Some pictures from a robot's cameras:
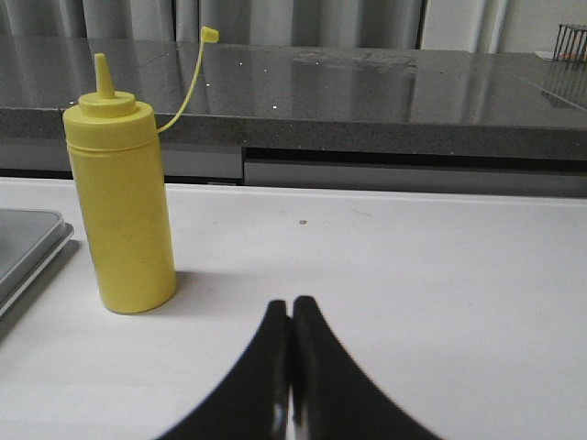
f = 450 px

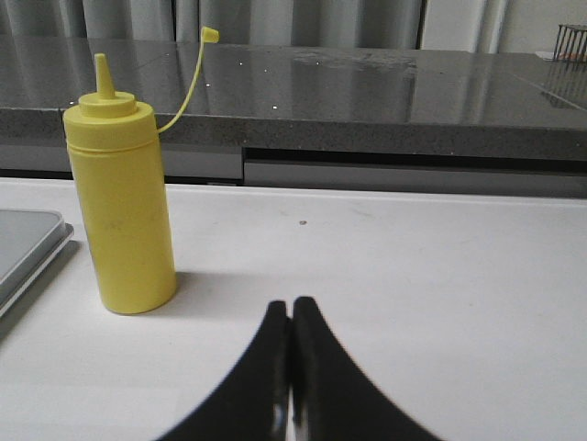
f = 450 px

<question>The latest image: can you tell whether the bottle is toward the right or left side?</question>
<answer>left</answer>
